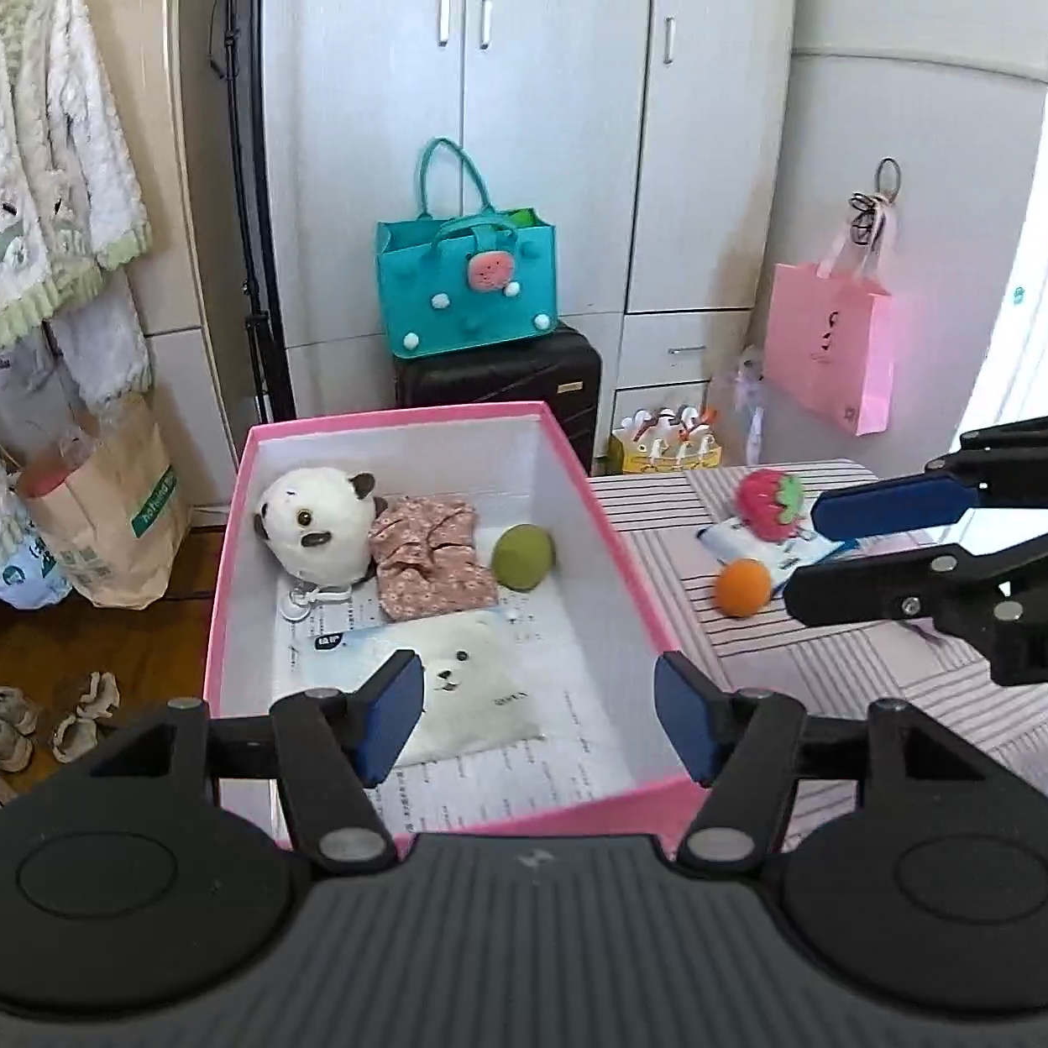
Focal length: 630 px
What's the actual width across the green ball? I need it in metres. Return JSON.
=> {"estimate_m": 0.039}
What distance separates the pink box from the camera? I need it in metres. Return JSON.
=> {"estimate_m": 0.325}
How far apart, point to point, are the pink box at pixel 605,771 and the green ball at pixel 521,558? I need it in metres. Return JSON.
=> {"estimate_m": 0.156}
